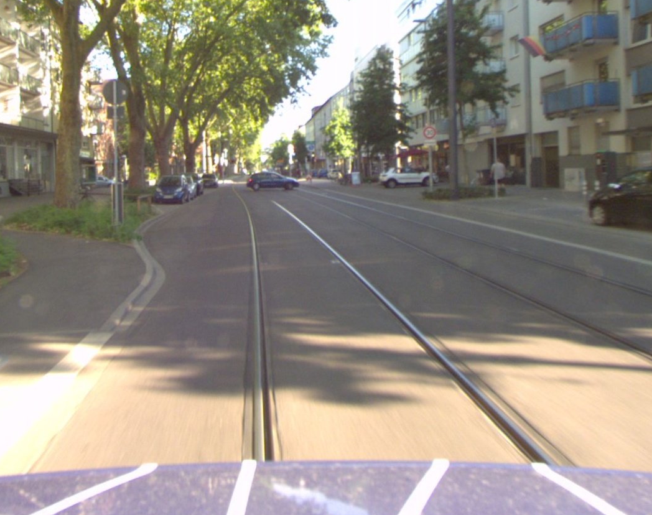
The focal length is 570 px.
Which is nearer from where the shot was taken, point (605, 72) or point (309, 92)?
point (605, 72)

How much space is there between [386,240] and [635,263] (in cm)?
501

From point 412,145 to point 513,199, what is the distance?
29.8 metres

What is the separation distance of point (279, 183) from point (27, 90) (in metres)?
20.1

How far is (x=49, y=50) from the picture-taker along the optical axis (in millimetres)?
42427

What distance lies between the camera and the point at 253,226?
17.6m

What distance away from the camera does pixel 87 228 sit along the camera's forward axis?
42.4 feet

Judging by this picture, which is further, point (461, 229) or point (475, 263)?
point (461, 229)

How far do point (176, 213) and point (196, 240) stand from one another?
32.4 feet

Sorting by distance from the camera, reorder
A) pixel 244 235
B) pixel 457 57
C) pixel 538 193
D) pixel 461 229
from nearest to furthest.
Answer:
pixel 244 235, pixel 461 229, pixel 457 57, pixel 538 193

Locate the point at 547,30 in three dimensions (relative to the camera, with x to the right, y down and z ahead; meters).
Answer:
(11.51, -12.05, 30.46)

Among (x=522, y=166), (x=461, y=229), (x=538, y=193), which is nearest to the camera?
(x=461, y=229)

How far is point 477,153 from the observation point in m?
40.1

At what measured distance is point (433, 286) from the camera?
848 cm

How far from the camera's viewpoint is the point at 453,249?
40.1 ft

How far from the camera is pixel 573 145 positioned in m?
28.6

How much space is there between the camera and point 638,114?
2374 cm

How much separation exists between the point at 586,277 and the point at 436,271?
216 centimetres

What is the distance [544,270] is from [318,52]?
1904 inches

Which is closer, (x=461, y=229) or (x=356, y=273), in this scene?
(x=356, y=273)

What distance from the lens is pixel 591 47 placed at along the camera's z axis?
79.3 feet

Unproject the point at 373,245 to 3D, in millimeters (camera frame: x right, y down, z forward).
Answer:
(944, -300, 12778)

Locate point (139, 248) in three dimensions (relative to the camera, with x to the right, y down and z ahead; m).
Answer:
(-4.48, -0.22, 13.04)
